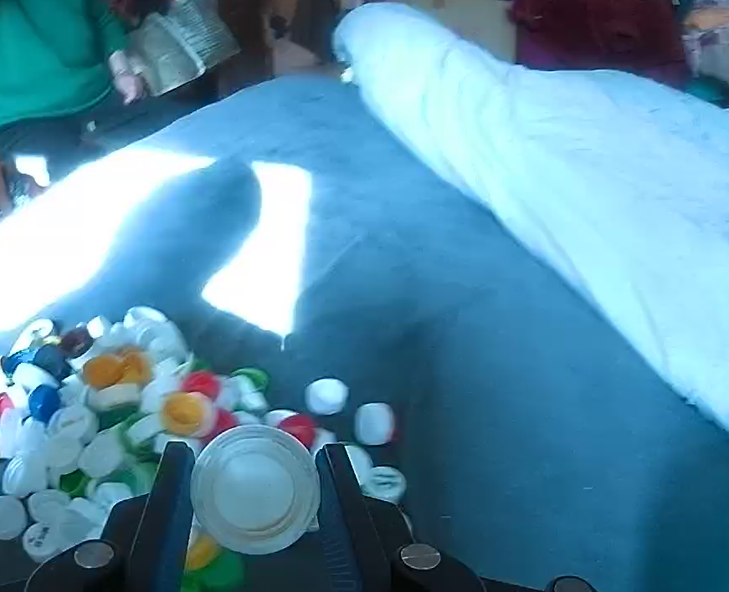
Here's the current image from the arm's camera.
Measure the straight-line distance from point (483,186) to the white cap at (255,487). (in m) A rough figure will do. 0.69 metres
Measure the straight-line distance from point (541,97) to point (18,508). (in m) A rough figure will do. 1.03 metres
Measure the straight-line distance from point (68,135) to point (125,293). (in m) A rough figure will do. 0.84 metres
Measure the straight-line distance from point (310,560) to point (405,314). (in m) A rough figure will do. 0.28 metres
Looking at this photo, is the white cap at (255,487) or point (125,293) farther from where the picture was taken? Point (125,293)
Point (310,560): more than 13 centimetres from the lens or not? Yes
